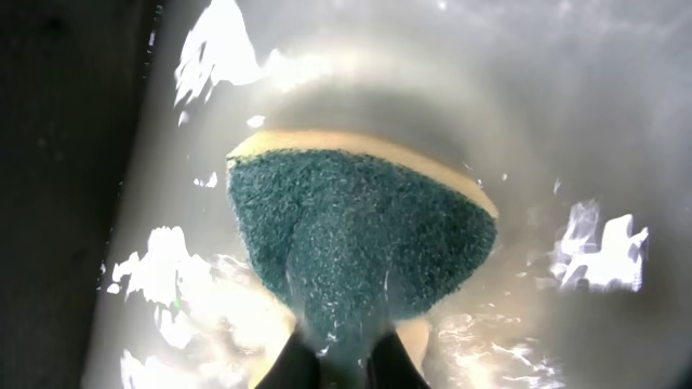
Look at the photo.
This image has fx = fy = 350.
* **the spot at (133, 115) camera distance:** 9.0 cm
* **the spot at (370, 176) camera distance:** 6.7 cm
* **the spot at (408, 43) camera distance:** 8.6 cm
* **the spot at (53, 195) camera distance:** 7.7 cm
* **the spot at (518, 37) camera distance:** 8.4 cm
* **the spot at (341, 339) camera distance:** 6.5 cm
